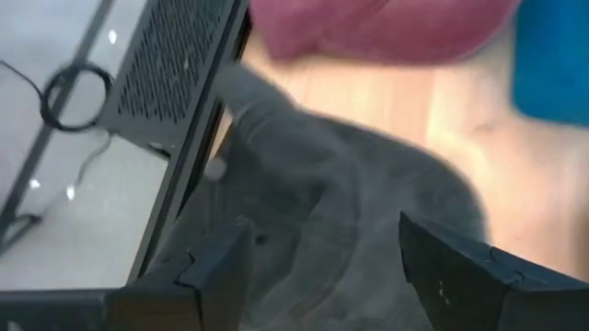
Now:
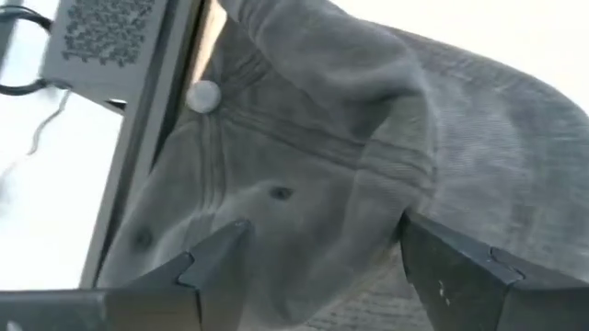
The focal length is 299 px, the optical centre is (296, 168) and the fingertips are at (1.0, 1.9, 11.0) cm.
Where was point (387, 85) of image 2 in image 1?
[321, 179]
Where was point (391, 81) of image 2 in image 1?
[323, 176]
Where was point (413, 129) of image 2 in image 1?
[337, 207]
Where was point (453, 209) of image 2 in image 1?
[369, 257]
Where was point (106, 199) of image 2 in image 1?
[147, 231]
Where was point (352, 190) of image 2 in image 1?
[299, 243]
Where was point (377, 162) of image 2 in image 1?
[315, 227]
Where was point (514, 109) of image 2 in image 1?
[419, 190]
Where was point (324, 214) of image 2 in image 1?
[286, 254]
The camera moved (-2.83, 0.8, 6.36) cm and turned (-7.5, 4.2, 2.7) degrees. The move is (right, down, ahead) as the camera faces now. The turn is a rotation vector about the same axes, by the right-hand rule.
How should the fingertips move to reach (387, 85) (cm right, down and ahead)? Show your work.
Match in image 1: (321, 179)
Lens distortion: small
Corrected for the turn = (321, 179) rotated by (7.5, -4.2, -2.7) degrees = (299, 139)
Shift in x = 299 - 387 = -88 px
Pixels from centre = 299 - 296 = 3 px
Depth = (focal length · move right - pixels from centre · move ahead) / shift = (299 · (-2.83) - 3 · 6.36) / (-88) = (-846.17 - 19.08) / (-88) = -865.25 / (-88) = 9.8 cm
Right of the camera = (x - centre x) · depth / focal length = (387 - 296) · 9.8 / 299 = 3.0 cm
Down from the camera = (y - centre y) · depth / focal length = (85 - 168) · 9.8 / 299 = -2.7 cm
Offset = (right, down, depth) - fingertips = (3.0, -2.7, 9.8) - (1.0, 1.9, 11.0) = (2.0, -4.6, -1.2) cm
Between the fingers? no
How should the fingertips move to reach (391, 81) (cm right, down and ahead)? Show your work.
Match in image 1: (323, 176)
Lens distortion: small
Corrected for the turn = (323, 176) rotated by (7.5, -4.2, -2.7) degrees = (300, 136)
Shift in x = 300 - 391 = -91 px
Pixels from centre = 300 - 296 = 4 px
Depth = (focal length · move right - pixels from centre · move ahead) / shift = (299 · (-2.83) - 4 · 6.36) / (-91) = (-846.17 - 25.44) / (-91) = -871.61 / (-91) = 9.6 cm
Right of the camera = (x - centre x) · depth / focal length = (391 - 296) · 9.6 / 299 = 3.1 cm
Down from the camera = (y - centre y) · depth / focal length = (81 - 168) · 9.6 / 299 = -2.8 cm
Offset = (right, down, depth) - fingertips = (3.1, -2.8, 9.6) - (1.0, 1.9, 11.0) = (2.1, -4.7, -1.4) cm
Between the fingers? no
